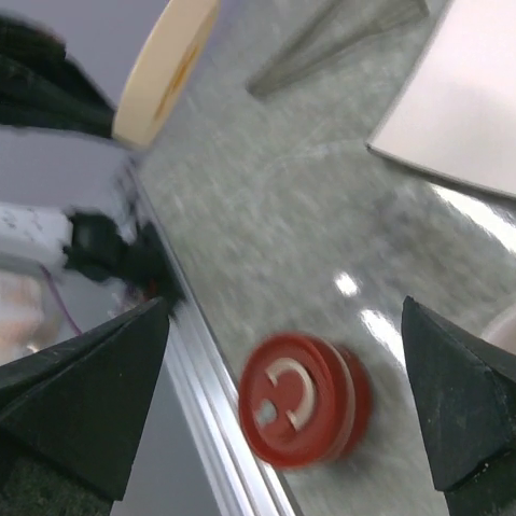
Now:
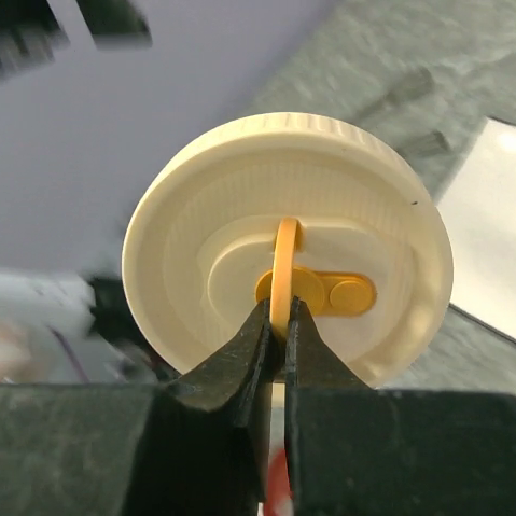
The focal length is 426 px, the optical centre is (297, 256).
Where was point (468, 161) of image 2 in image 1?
[449, 19]
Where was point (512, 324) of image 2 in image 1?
[503, 180]
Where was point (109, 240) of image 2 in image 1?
[105, 190]
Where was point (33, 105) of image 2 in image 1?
hidden
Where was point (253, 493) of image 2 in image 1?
on the gripper
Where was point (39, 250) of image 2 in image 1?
[35, 203]
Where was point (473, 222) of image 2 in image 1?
[457, 82]
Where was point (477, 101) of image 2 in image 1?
out of view
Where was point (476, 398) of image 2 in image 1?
on the gripper
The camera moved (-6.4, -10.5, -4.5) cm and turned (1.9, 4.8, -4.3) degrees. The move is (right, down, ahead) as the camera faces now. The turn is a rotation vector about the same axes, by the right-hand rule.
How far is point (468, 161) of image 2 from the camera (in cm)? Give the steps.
Match in image 1: (449, 19)
Lens distortion: small
Without the rotation = (449, 19) rotated by (-1.9, -4.8, 4.3) degrees = (424, 53)
Shift in y = 53 - 161 = -108 px
Pixels from centre = 53 - 256 = -203 px
Depth = (focal length * move down - pixels from centre * move ahead) / shift = (426 * (-10.5) - (-203) * (-4.5)) / (-108) = (-4473 - 913.5) / (-108) = -5386.5 / (-108) = 49.9 cm
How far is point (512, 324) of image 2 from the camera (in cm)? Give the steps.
Match in image 1: (503, 180)
Lens distortion: small
Without the rotation = (503, 180) rotated by (-1.9, -4.8, 4.3) degrees = (464, 211)
Shift in y = 211 - 324 = -113 px
Pixels from centre = 211 - 256 = -45 px
Depth = (focal length * move down - pixels from centre * move ahead) / shift = (426 * (-10.5) - (-45) * (-4.5)) / (-113) = (-4473 - 202.5) / (-113) = -4675.5 / (-113) = 41.4 cm
